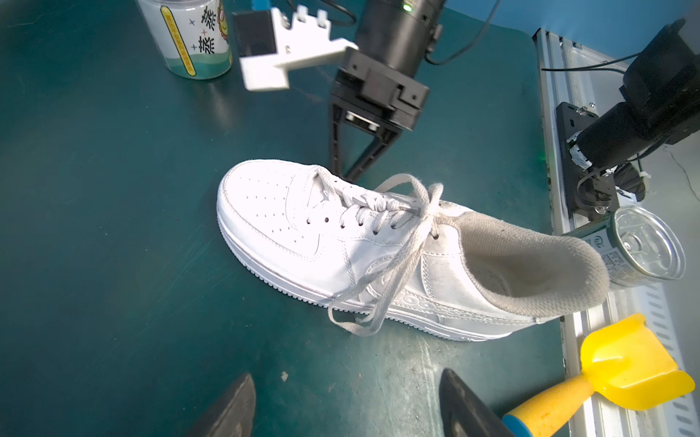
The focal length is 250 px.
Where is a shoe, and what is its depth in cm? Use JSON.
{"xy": [412, 260], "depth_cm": 15.2}
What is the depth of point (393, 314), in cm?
20.4
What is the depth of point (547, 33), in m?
0.482
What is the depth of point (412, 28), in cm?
16.9
